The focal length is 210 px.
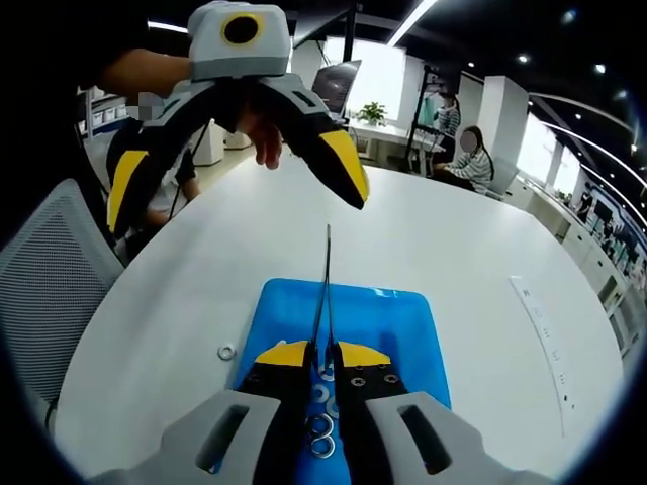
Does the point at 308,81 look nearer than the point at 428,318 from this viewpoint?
No

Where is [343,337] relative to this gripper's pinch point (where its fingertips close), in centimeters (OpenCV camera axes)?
(1.1, 1.6, 4.4)

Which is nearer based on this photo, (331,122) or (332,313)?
(331,122)

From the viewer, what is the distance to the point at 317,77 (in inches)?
29.01

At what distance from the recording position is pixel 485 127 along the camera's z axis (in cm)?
259.9

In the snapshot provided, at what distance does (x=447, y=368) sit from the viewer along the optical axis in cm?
14.9

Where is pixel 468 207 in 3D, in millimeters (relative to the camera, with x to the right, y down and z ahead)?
(385, -106, 475)

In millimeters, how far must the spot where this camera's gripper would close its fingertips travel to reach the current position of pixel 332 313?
39

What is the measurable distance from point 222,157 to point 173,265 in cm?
367.5

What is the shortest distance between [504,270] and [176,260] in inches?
19.81

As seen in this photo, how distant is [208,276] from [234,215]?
0.132 metres

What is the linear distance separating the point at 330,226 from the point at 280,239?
0.259 feet

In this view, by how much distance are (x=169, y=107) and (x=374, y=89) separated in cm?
427.2

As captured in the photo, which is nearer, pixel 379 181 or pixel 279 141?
pixel 279 141

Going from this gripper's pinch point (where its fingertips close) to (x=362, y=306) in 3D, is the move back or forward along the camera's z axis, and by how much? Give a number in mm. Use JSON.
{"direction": "forward", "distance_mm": 34}

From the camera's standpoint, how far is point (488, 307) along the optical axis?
20.8 cm

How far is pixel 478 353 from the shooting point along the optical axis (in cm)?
15.9

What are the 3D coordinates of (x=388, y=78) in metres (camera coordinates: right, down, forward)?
(1.180, -3.150, 2.935)

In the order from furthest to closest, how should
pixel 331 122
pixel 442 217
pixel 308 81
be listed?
pixel 308 81
pixel 442 217
pixel 331 122

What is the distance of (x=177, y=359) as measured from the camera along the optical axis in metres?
0.130

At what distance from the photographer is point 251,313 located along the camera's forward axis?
0.183 m

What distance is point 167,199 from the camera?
0.668m

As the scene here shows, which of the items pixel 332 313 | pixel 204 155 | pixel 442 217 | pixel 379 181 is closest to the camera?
pixel 332 313

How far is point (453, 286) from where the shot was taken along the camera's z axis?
236 mm

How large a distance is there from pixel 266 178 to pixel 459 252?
41.6cm

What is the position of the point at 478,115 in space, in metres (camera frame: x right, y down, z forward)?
(2.983, -2.557, 2.751)

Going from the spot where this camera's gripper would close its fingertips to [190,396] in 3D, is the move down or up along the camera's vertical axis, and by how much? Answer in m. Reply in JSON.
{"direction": "down", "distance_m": 0.053}
